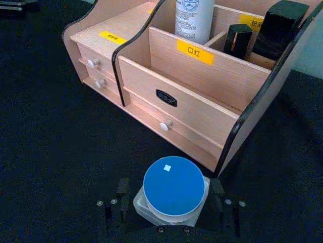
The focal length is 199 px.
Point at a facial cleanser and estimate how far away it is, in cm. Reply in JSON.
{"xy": [187, 18], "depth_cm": 22.4}
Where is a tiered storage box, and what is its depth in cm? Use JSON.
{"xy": [202, 106], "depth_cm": 19.1}
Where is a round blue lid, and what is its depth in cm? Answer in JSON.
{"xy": [174, 187], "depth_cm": 16.5}
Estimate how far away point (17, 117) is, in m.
0.31
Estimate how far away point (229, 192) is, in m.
0.22
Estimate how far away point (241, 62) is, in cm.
19.8
